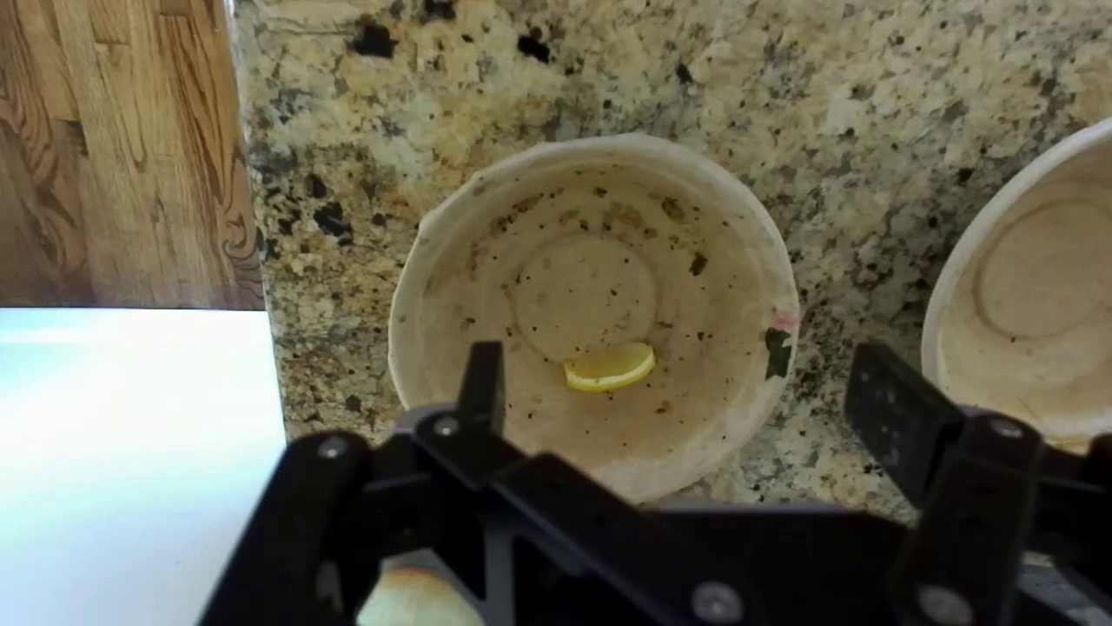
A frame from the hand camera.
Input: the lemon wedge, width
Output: 2.5cm
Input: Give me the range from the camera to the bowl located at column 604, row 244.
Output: 35.9cm
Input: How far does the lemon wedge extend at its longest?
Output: 5.4cm
